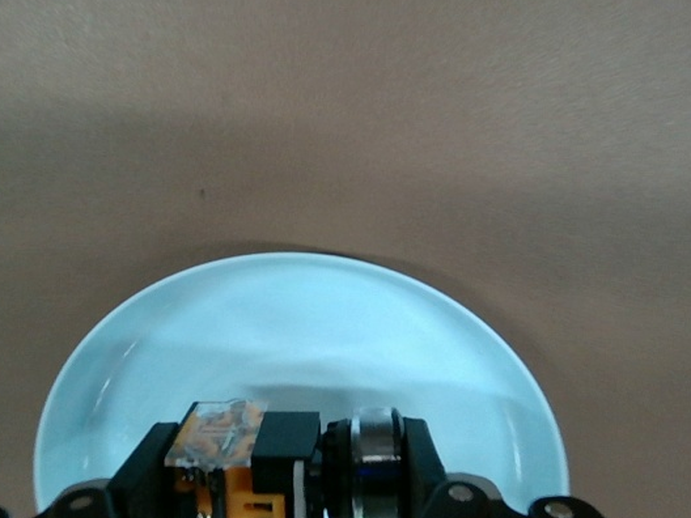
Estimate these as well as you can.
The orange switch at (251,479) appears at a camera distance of 5.3 in.
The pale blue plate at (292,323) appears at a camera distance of 7.0 in.
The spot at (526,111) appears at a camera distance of 6.3 in.
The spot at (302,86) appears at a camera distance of 6.3 in.
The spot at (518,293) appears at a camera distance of 6.9 in.
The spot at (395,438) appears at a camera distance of 5.6 in.
